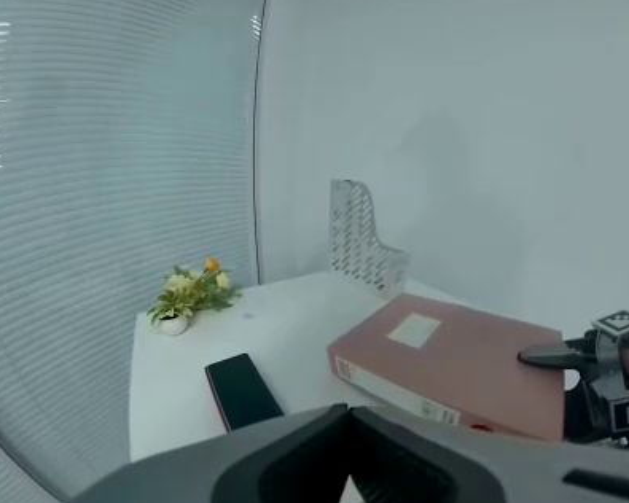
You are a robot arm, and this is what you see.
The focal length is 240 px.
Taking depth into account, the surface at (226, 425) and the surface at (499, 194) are 1049 millimetres apart.
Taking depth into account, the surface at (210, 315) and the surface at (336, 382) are 349 millimetres apart.
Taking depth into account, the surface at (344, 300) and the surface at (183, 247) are 568 millimetres apart.
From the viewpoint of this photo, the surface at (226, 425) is 253 millimetres away.
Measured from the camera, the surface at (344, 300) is 625 millimetres away.
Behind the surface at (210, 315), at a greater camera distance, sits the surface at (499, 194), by 211 millimetres.
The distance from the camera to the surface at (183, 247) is 790 millimetres.
